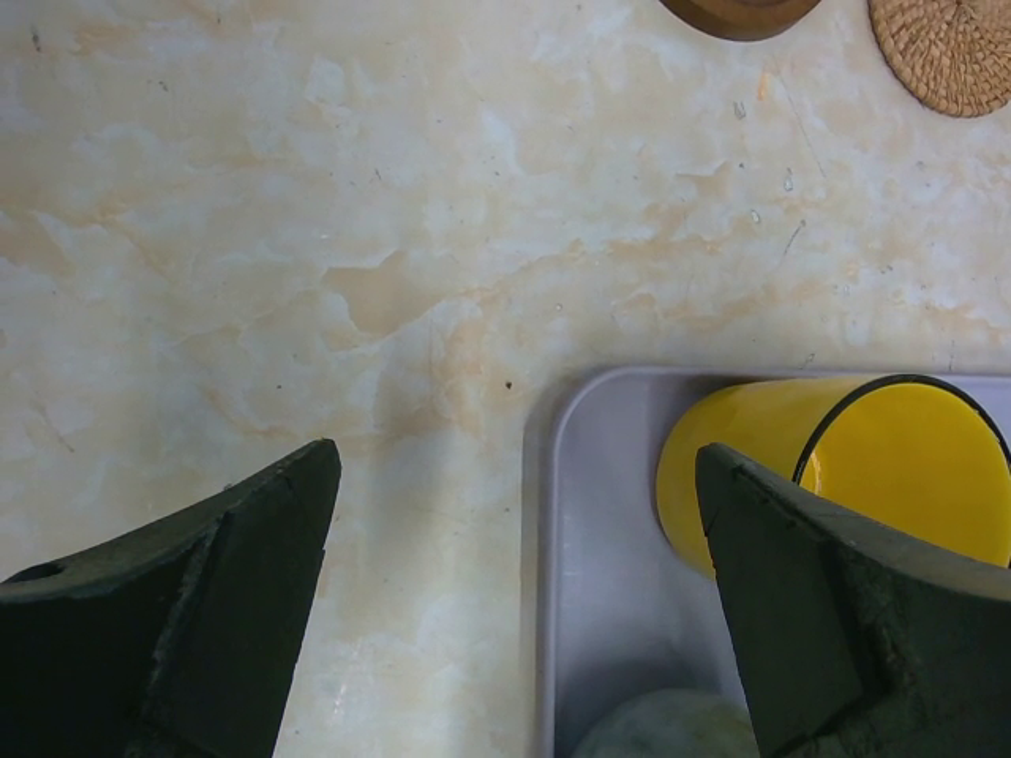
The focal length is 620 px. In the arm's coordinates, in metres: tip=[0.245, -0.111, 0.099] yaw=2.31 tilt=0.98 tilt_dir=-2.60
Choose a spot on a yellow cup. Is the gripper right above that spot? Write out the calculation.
Yellow cup: at (901, 449)
Spot straight below the gripper: (456, 449)
Offset right in the image ≈ 0.150 m
Offset up in the image ≈ 0.000 m
Image right, in the arm's axes = (cos(yaw), sin(yaw)) = (cos(2.31), sin(2.31)) = (-0.674, 0.739)
Image up, in the arm's axes = (-sin(yaw), cos(yaw)) = (-0.739, -0.674)
Move = offset right × image right + offset up × image up = 0.150 × (-0.674, 0.739) + 0.000 × (-0.739, -0.674) = (-0.101, 0.111) m
Goal = tip + move = (0.245, -0.111) + (-0.101, 0.111) = (0.144, 0.000) m
Distance to move = √((-0.101)² + 0.111²) = 0.150 m
Lined up (within 0.02 m)? 0.150 ≥ 0.02, so no
